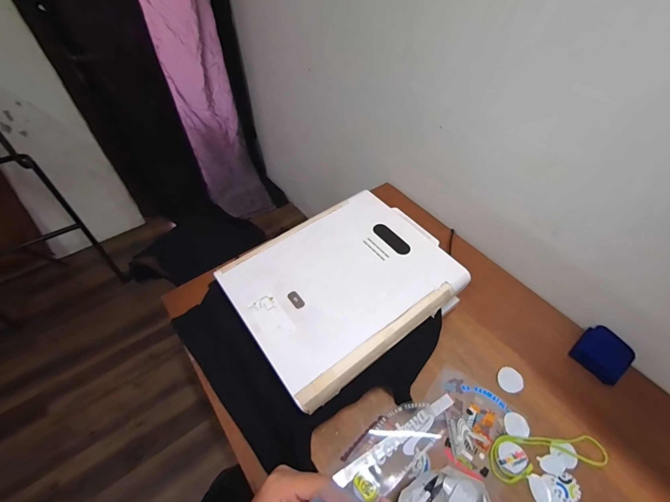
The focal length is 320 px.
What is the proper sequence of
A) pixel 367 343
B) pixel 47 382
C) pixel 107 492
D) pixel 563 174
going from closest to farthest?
pixel 367 343 < pixel 563 174 < pixel 107 492 < pixel 47 382

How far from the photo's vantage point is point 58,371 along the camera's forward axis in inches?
59.91

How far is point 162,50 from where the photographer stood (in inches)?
68.91

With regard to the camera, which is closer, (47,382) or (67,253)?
(47,382)

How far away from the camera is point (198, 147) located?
2116 millimetres

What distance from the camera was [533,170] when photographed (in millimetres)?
1043

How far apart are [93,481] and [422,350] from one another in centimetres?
144.0

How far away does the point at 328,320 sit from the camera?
2.340ft

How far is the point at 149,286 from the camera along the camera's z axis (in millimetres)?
1825

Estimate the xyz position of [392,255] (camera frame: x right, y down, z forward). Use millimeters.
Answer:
(148, 11, 818)

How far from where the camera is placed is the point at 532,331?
879mm

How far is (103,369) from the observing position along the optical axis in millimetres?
1522

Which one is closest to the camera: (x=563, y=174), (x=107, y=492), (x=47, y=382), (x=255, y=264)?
(x=255, y=264)

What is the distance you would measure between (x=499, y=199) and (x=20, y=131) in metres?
2.120

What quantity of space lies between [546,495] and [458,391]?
240 mm

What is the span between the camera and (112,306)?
5.863 feet

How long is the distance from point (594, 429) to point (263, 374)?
0.767 metres

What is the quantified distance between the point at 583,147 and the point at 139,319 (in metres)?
2.023

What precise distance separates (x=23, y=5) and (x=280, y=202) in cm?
159.5

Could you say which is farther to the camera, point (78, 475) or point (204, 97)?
point (204, 97)

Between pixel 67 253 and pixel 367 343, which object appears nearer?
pixel 367 343

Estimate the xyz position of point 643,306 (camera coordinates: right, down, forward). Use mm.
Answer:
(748, 135, 773)

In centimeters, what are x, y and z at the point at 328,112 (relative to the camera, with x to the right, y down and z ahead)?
(-4.5, -89.8, 205.9)
